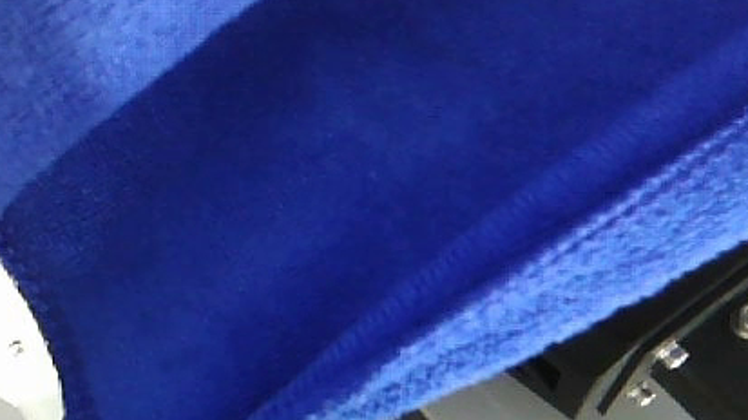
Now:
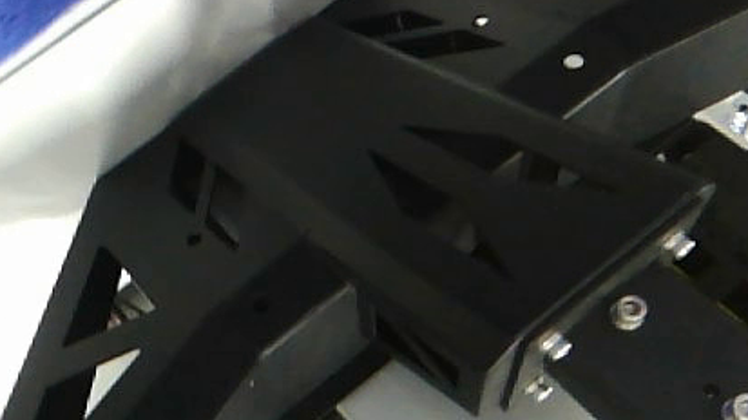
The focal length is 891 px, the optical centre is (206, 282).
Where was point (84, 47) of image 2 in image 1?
hidden
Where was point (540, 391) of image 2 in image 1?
[643, 397]
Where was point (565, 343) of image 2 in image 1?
[682, 352]
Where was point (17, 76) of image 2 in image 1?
hidden
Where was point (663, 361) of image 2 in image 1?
out of view
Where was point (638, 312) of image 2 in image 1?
out of view
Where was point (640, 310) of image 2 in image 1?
out of view
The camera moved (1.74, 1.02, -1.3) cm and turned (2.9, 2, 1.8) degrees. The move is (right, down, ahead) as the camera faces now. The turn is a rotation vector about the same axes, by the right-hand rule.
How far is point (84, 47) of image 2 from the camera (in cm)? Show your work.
In image 1: hidden, so can't triangulate
Depth by eye: about 35.9 cm
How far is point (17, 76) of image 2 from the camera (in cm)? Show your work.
In image 1: hidden, so can't triangulate
Depth by eye: about 35.2 cm
